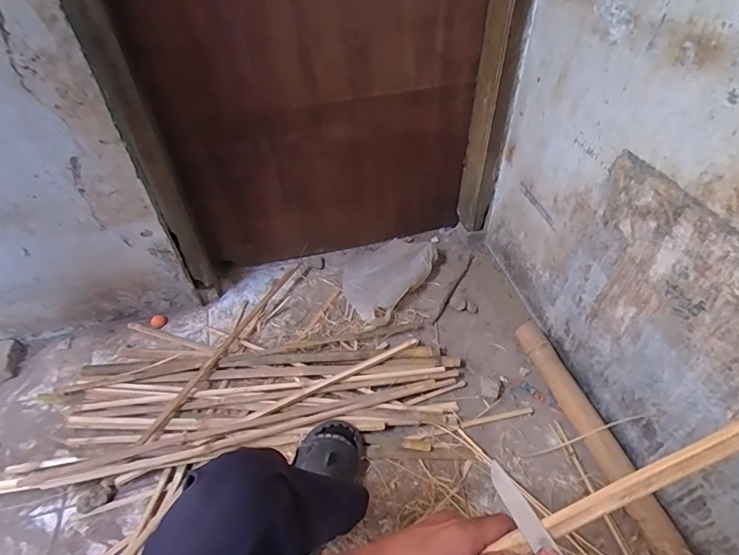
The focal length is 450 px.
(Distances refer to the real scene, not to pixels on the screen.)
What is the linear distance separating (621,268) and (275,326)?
3.005ft

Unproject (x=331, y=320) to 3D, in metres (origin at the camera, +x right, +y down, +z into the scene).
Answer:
(-0.108, 0.125, 1.314)

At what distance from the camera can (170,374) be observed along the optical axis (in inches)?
47.87

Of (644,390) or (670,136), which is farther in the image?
(644,390)

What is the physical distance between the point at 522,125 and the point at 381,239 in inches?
22.81

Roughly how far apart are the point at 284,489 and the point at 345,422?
1.940 ft

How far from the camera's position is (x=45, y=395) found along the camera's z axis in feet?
4.02

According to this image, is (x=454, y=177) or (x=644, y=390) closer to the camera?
(x=644, y=390)

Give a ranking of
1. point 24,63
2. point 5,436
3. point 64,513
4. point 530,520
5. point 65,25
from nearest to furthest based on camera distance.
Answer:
point 530,520 < point 65,25 < point 24,63 < point 64,513 < point 5,436

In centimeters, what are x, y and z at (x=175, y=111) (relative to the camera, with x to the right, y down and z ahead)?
(-42.4, -36.4, 100.0)

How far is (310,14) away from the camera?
38.63 inches

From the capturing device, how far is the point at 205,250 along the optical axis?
140.3cm

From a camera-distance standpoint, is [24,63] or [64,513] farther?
[64,513]

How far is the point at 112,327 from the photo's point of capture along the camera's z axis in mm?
1367

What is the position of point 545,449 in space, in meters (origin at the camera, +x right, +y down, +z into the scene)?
(0.412, 0.400, 1.023)

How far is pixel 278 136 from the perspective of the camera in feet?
3.86

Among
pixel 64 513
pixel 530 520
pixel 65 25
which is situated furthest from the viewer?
pixel 64 513

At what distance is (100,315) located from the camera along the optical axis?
134.4 centimetres

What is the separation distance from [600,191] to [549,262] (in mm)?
278

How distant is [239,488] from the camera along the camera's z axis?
0.46 metres

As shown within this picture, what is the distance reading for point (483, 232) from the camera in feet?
4.88

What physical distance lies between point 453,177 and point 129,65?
0.91 metres

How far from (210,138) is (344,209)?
1.357 feet
